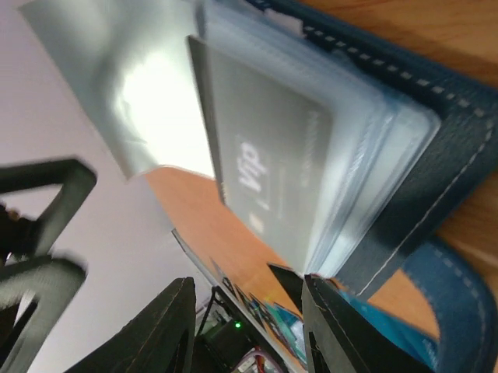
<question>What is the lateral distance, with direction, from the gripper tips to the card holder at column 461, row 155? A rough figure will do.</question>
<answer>Right 40 mm.</answer>
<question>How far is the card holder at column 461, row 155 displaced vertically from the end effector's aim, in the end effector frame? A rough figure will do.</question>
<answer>Up 52 mm.</answer>
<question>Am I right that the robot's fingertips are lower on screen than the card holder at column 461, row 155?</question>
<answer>Yes.</answer>
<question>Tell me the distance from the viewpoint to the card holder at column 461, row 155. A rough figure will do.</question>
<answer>58 mm.</answer>
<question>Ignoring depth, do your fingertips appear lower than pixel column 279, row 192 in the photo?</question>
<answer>Yes.</answer>
